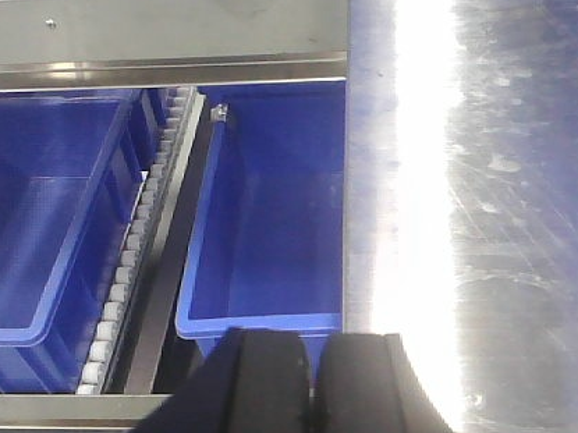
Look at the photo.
[request] Need depth of the point at [117, 432] from the camera. Measure in inches. Digits only.
[reply] 40.4
[request] Which is farther from the spot the photo was taken from, the point at [2, 119] or the point at [424, 155]?
[reply] point at [2, 119]
[request] what's the real distance the point at [229, 190] to the point at [74, 197]
Measure in inches. Digits only.
[reply] 11.2
